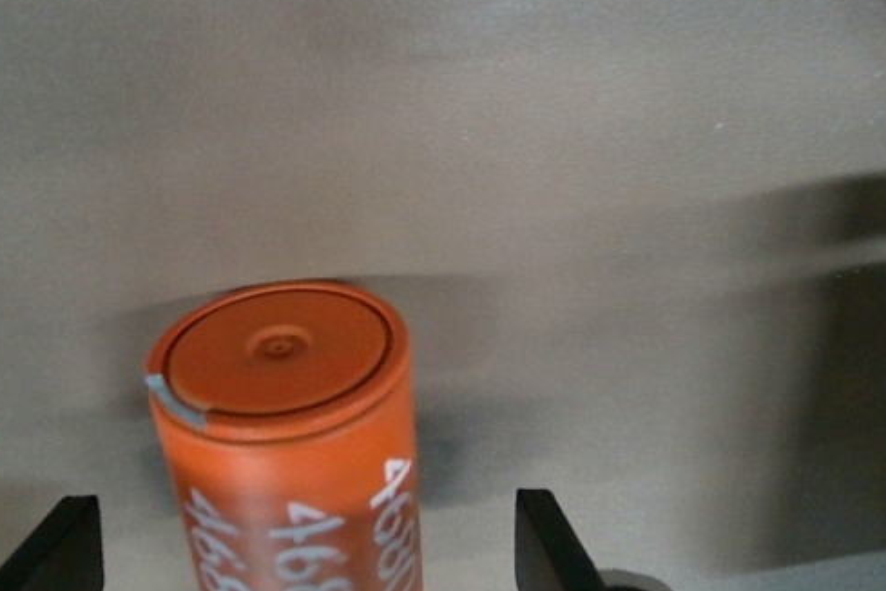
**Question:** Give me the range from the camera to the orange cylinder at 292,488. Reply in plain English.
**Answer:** 10.7 centimetres or so.

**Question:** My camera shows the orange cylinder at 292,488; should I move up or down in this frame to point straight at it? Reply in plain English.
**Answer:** That's a move up.

